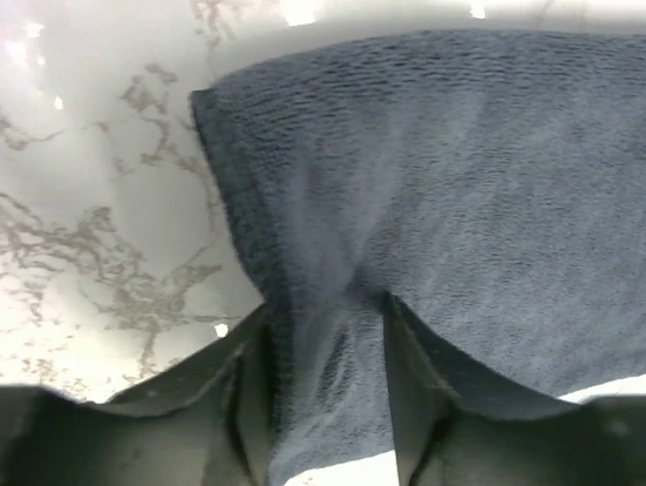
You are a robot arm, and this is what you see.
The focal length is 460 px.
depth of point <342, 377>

That's 15.2 centimeters.

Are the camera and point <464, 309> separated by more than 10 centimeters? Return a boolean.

true

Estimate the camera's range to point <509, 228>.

It's 15.1 centimeters away.

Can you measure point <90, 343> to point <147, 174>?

Approximately 5.7 centimeters.

